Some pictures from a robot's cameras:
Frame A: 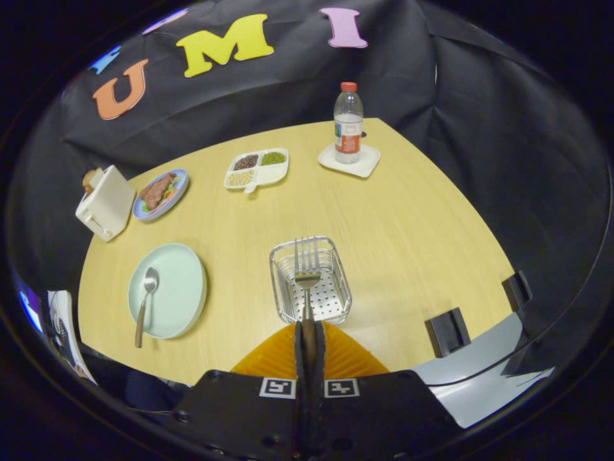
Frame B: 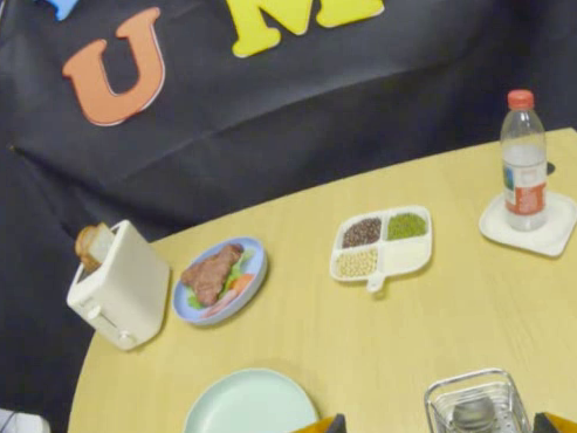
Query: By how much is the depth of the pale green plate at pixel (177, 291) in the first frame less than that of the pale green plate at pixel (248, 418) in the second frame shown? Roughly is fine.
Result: 4 inches
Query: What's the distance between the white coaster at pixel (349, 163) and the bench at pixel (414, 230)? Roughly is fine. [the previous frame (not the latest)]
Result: around 9 inches
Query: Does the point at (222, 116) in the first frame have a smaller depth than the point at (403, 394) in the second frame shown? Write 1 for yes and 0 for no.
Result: 0
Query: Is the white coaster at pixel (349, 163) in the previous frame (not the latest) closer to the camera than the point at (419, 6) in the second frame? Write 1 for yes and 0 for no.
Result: 1
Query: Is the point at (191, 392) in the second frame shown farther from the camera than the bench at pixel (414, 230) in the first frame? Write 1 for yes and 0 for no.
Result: 1
